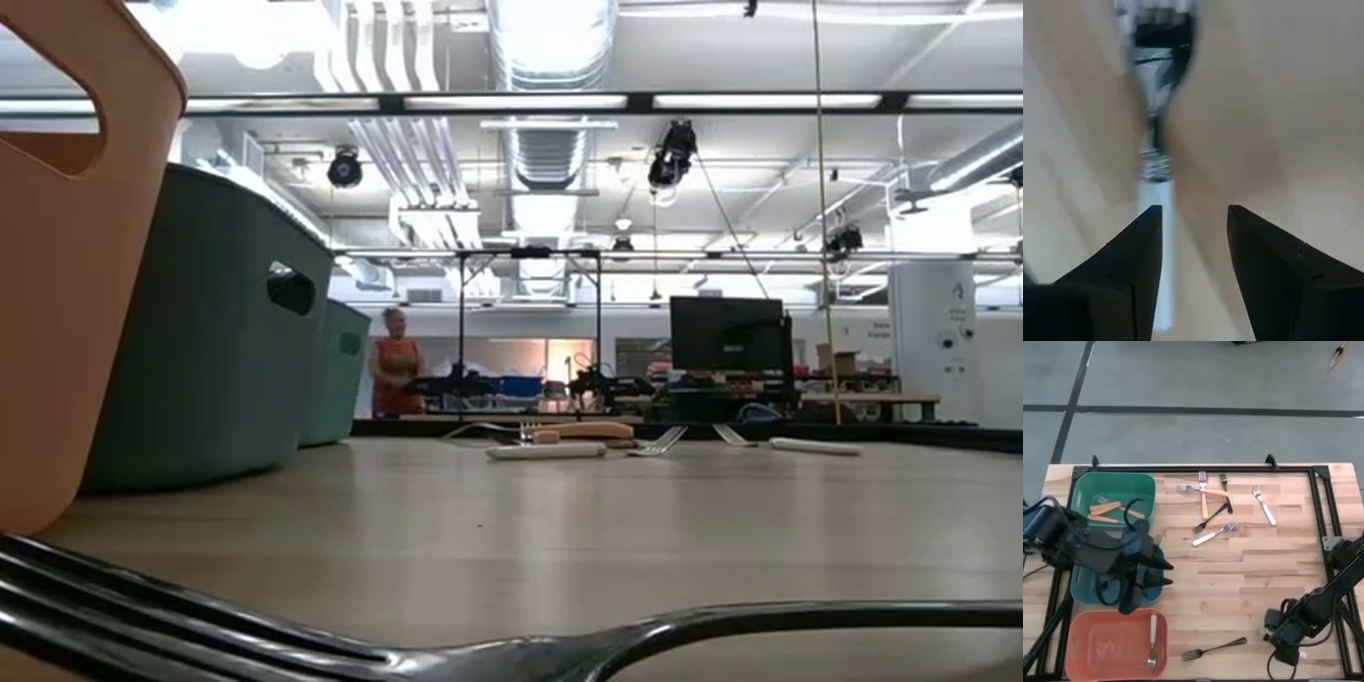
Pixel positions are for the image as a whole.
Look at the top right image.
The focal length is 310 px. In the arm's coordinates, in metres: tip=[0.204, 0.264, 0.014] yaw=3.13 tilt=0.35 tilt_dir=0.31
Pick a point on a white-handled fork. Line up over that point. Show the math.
White-handled fork: at (1157, 180)
Where the gripper would land: (1212, 202)
Error right in the image ≈ -0.021 m
Error up in the image ≈ 0.008 m
Image right, in the arm's axes = (cos(yaw), sin(yaw)) = (cos(3.13), sin(3.13)) = (-1.000, 0.012)
Image up, in the arm's axes = (-sin(yaw), cos(yaw)) = (-0.012, -1.000)
Move = error right × image right + error up × image up = -0.021 × (-1.000, 0.012) + 0.008 × (-0.012, -1.000) = (0.021, -0.008) m
Target = tip + move = (0.204, 0.264) + (0.021, -0.008) = (0.225, 0.256) m
Length of the move = √(0.021² + (-0.008)²) = 0.022 m
Lined up already (within 0.02 m)? 0.022 ≥ 0.02, so no
